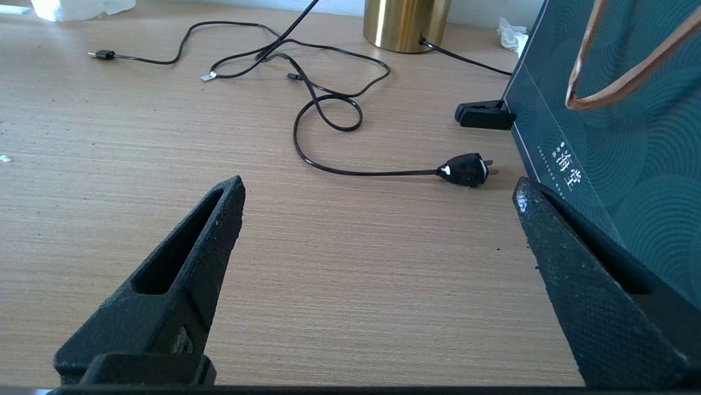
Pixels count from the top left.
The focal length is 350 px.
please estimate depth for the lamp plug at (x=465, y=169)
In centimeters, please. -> approximately 31.1 centimeters
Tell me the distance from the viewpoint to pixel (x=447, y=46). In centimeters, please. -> approximately 50.8 centimeters
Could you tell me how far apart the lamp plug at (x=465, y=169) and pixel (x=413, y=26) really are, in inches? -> approximately 10.0 inches
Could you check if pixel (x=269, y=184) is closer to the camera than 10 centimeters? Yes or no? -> no
